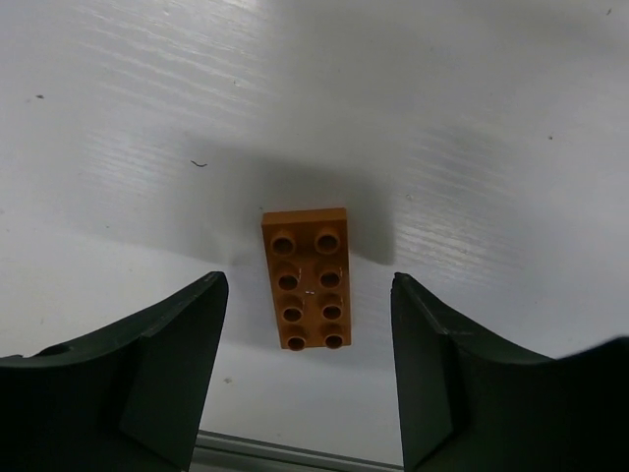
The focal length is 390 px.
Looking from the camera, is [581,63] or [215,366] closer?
[581,63]

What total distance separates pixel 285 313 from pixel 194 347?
0.171ft

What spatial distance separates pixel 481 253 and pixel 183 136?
123 mm

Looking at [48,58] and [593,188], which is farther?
[593,188]

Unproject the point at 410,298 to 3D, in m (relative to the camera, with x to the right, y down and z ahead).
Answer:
(0.028, 0.017, 0.112)

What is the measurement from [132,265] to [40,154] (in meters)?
0.052

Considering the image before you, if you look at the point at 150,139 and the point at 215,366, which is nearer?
the point at 150,139

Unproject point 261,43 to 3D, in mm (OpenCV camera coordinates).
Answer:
(-16, -60, 119)

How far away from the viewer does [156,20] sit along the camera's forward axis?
0.115 metres

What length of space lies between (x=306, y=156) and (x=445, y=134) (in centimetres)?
4.9

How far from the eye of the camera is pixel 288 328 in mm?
164

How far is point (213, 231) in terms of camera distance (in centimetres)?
15.1

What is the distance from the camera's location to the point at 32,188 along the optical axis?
0.465 ft

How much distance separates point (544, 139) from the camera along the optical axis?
0.134 meters

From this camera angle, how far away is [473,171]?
0.458 ft

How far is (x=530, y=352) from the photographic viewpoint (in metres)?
0.077

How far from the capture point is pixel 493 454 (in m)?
0.062
